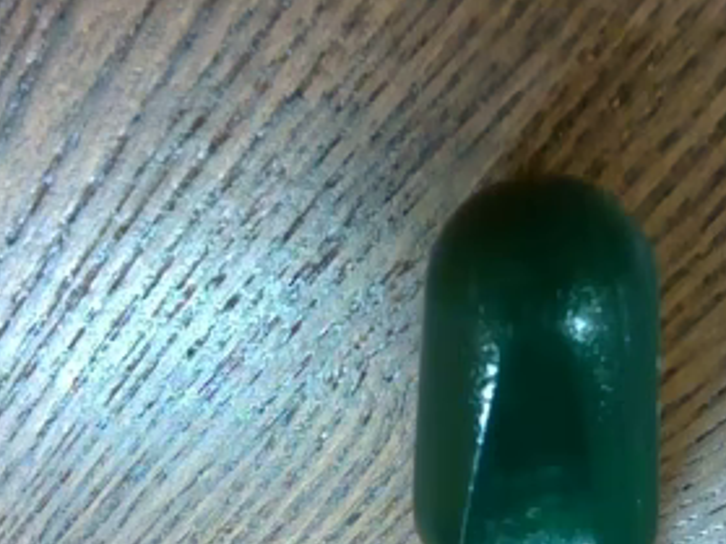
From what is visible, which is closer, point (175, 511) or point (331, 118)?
point (331, 118)

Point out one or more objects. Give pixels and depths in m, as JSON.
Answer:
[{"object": "green tool handle", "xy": [542, 378], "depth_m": 0.058}, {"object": "tabletop", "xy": [19, 274], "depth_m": 0.085}]

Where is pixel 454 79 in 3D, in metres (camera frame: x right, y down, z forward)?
(0.007, -0.015, 0.066)

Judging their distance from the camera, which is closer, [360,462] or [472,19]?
[472,19]

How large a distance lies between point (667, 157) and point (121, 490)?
67 mm

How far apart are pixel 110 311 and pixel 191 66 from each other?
0.026 meters

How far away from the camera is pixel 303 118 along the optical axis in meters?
0.071

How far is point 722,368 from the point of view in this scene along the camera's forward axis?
0.071 meters

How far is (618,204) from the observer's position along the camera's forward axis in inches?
2.56

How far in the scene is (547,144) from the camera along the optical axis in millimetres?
67

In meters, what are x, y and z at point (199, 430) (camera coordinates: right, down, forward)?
(-0.016, 0.016, 0.089)

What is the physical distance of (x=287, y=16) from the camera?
6.8 centimetres

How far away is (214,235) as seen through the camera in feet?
0.256

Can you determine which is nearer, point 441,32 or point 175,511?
point 441,32

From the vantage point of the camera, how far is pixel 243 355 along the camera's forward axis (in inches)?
3.29

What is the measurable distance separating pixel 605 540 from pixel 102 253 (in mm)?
51

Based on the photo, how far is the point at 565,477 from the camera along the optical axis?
5.9 cm

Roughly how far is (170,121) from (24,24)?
0.041 ft
